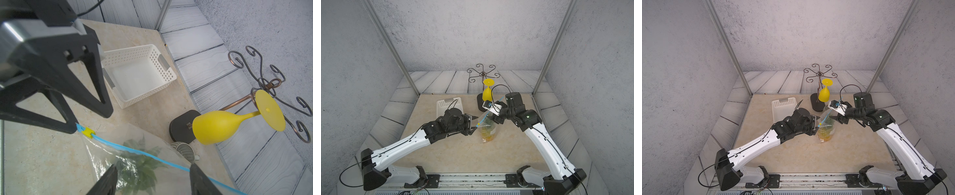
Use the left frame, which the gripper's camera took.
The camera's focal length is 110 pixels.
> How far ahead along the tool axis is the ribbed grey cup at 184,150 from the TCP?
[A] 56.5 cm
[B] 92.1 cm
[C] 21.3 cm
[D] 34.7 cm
C
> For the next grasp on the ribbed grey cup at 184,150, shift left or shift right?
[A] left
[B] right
B
